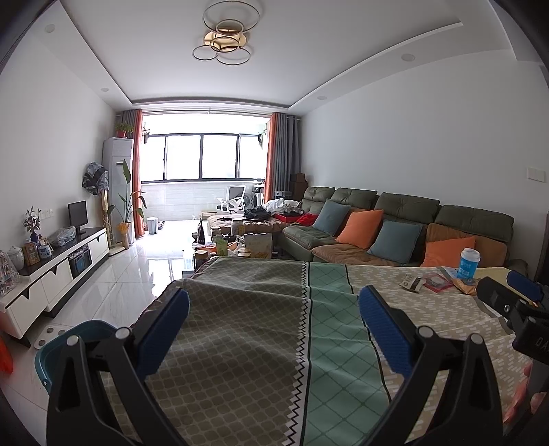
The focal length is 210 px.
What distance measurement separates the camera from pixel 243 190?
14.258 ft

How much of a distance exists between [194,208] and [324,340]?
190.08 inches

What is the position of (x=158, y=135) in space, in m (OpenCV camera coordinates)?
(-2.775, -2.192, 4.091)

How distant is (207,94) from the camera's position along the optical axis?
110.19 inches

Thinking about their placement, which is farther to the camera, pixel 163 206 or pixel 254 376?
pixel 163 206

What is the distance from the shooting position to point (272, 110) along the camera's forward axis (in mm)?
3502

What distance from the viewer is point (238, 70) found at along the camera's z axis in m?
2.140

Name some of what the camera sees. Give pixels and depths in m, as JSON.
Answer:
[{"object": "patterned tablecloth", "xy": [260, 329], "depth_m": 0.250}]

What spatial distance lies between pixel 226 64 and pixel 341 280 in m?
2.610

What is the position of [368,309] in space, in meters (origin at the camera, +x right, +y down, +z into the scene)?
(0.046, 0.041, 0.093)

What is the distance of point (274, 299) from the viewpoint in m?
0.312

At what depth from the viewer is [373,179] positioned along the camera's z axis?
7.411ft

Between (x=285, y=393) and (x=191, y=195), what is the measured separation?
4941 millimetres

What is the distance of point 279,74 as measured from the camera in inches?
89.84

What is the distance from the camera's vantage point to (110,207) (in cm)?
235.7

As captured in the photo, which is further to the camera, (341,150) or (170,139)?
(170,139)

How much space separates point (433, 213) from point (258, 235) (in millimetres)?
1410

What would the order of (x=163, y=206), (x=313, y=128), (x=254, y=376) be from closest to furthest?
(x=254, y=376)
(x=313, y=128)
(x=163, y=206)
